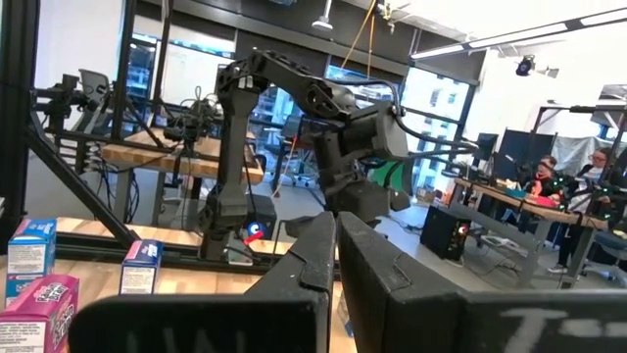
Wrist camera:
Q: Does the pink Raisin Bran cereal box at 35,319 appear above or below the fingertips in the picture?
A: below
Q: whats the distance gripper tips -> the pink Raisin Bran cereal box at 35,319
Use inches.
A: 13.8 inches
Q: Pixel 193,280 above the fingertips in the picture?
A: no
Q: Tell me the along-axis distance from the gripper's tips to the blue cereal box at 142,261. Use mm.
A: 267 millimeters
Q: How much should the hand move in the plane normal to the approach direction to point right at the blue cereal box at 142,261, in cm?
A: left by 24.2 centimeters, then down by 20.7 centimeters
